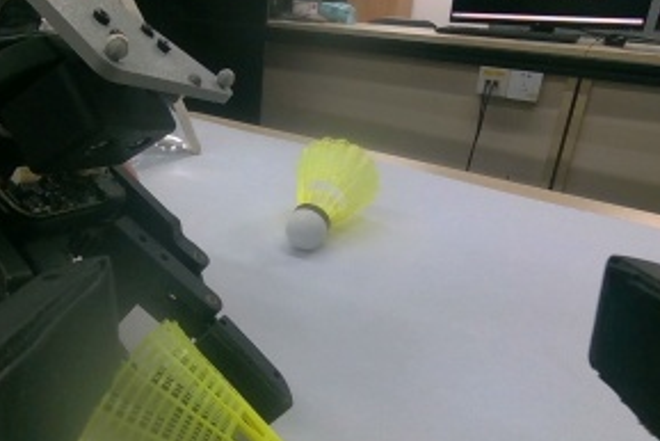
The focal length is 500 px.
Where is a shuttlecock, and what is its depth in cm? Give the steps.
Pixel: (336, 167)
Edges: (298, 190), (365, 203)
Size in pixels = sqrt((365 - 298)^2 + (203 - 190)^2) = 68 px
Actual size: about 4.8 cm
Distance = focal length * actual size / size in pixels = 500 * 4.8 / 68 = 35.3 cm
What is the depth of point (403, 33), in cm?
157.0
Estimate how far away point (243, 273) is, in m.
0.299
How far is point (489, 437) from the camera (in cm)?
19.3
